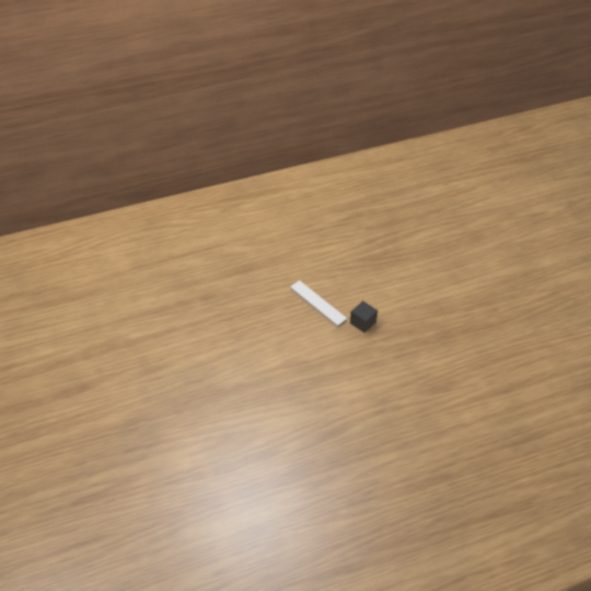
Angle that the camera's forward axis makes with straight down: 42°
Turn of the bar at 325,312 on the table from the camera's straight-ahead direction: 43°
